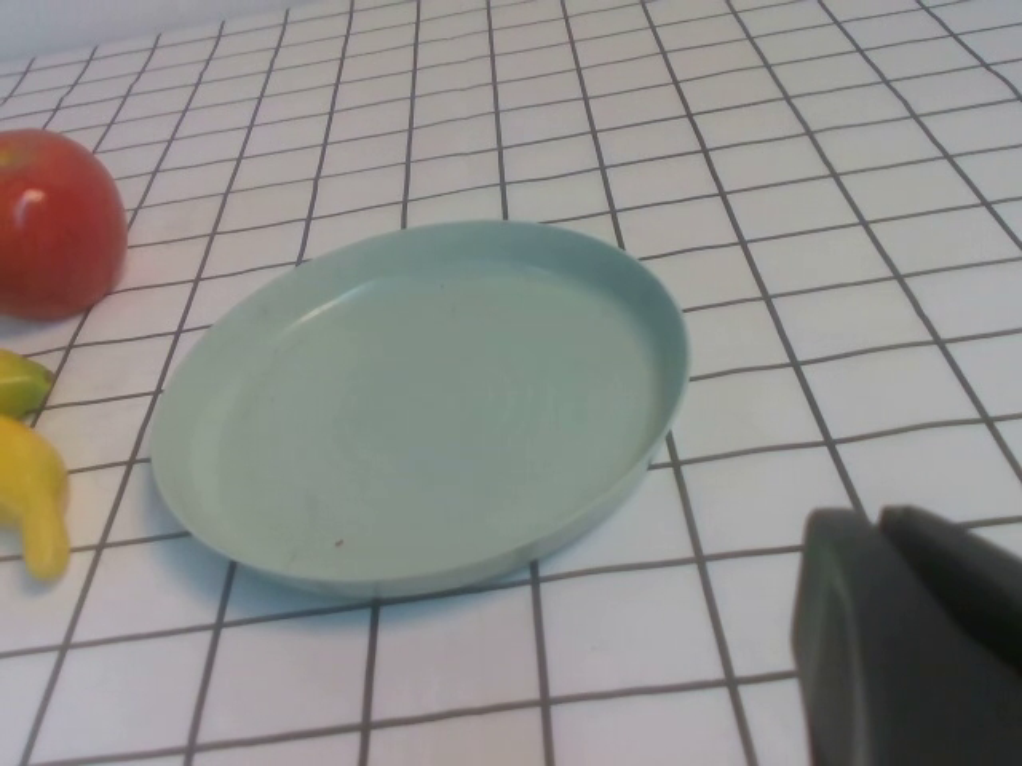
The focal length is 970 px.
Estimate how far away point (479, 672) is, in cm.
28.5
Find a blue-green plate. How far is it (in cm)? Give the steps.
Position in the image: (417, 407)
Edges: (154, 477), (689, 344)
Apparent size = √((689 - 154)² + (477 - 344)²) = 551 px
Actual size ≈ 19.7 cm
Distance = focal length · actual size / apparent size = 970 · 19.7 / 551 = 34.7 cm
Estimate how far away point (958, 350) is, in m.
0.355
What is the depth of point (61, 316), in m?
0.460
